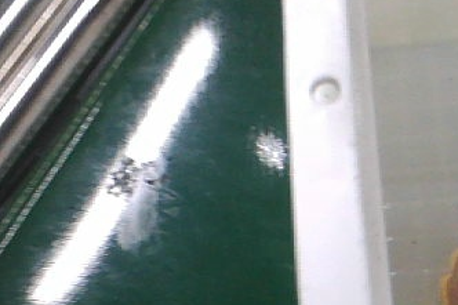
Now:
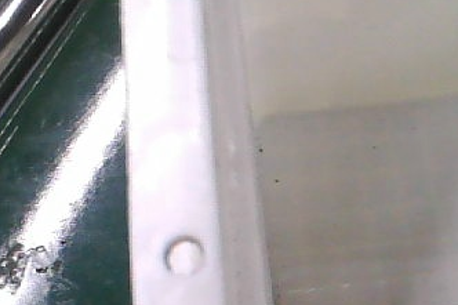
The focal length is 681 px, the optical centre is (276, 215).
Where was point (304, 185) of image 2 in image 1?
[384, 112]
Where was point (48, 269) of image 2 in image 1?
[157, 181]
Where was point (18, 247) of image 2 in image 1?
[131, 162]
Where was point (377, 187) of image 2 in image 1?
[452, 114]
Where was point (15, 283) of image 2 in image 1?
[129, 192]
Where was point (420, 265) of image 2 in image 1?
out of view
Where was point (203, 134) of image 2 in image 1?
[339, 5]
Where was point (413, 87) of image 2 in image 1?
out of view
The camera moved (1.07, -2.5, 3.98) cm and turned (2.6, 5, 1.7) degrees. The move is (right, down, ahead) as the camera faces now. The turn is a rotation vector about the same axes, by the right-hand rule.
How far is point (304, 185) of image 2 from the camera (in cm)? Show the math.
Same point in image 1: (384, 112)
Lens distortion: small
Corrected for the turn = (384, 112) rotated by (-2.6, -5, -1.7) degrees = (321, 142)
Disparity in y = 142 - 185 = -43 px
Pixels from centre = 142 - 215 = -73 px
Depth = (focal length * move down - pixels from centre * move ahead) / disparity = (681 * (-2.5) - (-73) * 3.98) / (-43) = (-1702.5 - (-290.54)) / (-43) = -1411.96 / (-43) = 32.8 cm
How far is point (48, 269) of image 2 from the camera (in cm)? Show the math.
Same point in image 1: (157, 181)
Lens distortion: small
Corrected for the turn = (157, 181) rotated by (-2.6, -5, -1.7) degrees = (94, 216)
Disparity in y = 216 - 269 = -53 px
Pixels from centre = 216 - 215 = 1 px
Depth = (focal length * move down - pixels from centre * move ahead) / disparity = (681 * (-2.5) - 1 * 3.98) / (-53) = (-1702.5 - 3.98) / (-53) = -1706.48 / (-53) = 32.2 cm
